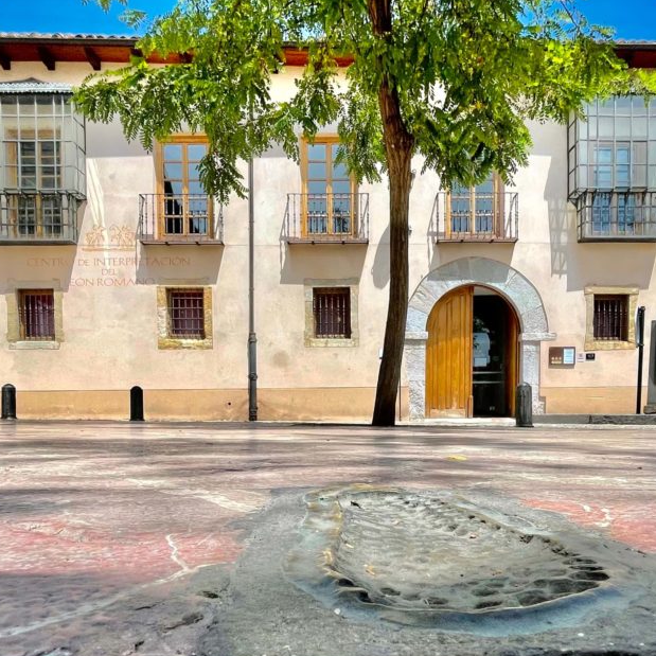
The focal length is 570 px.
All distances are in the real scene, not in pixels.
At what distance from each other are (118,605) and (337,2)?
549 centimetres

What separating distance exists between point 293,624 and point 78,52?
14455 millimetres

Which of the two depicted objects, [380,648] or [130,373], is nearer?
[380,648]

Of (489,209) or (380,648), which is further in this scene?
(489,209)

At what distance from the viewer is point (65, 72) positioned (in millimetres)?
12805

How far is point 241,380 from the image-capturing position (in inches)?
509

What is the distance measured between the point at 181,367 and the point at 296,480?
1124 centimetres

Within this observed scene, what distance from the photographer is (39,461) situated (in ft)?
8.54

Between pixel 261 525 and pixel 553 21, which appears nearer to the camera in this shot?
pixel 261 525

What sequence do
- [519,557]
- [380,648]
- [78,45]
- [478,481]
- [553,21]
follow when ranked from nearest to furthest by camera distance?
[380,648] < [519,557] < [478,481] < [553,21] < [78,45]

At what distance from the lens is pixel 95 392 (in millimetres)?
12871

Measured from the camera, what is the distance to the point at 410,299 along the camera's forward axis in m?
13.2

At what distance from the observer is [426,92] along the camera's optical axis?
5.98 m

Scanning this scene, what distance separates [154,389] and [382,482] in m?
11.5

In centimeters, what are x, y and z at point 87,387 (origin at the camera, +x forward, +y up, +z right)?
(1285, -135, -546)

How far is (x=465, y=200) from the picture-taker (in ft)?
42.7

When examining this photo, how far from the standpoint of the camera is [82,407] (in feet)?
42.1

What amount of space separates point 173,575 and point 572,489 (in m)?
1.53

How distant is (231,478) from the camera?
2222 millimetres

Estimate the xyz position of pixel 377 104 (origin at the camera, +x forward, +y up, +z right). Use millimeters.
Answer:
(8356, 3277, 730)

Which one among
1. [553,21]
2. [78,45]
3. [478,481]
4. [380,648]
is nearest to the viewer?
[380,648]

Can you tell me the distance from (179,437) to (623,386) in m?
11.7

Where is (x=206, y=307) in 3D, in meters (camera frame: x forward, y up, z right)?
(12.99, 0.46, -2.79)
